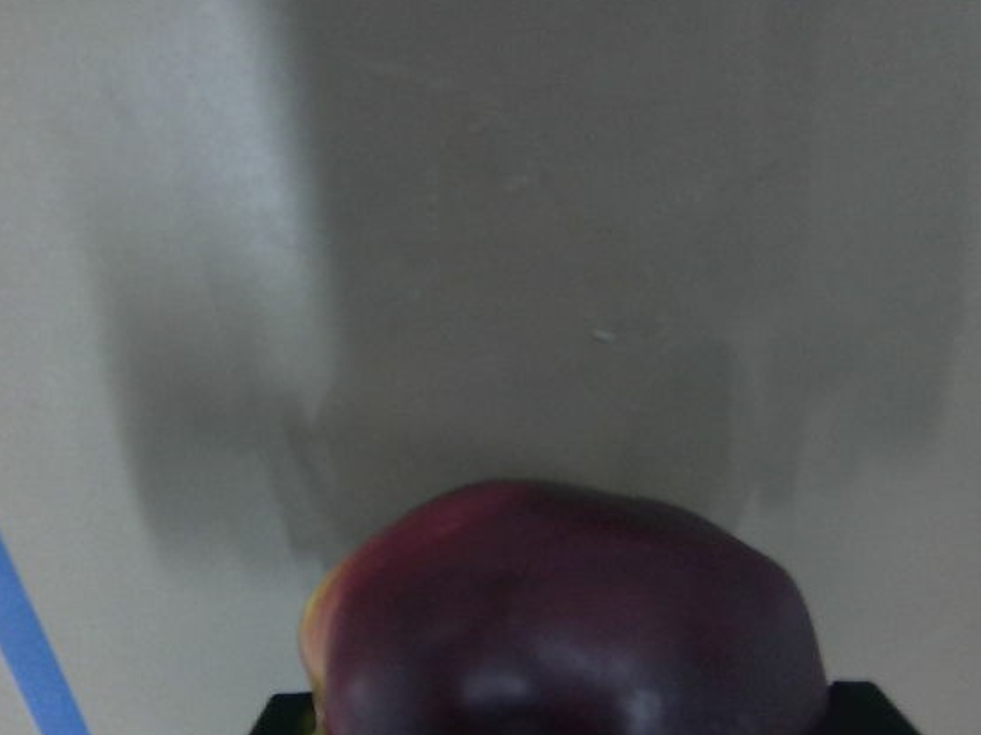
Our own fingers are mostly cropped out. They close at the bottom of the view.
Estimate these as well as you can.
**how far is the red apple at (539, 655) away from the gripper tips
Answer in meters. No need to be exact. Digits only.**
0.04

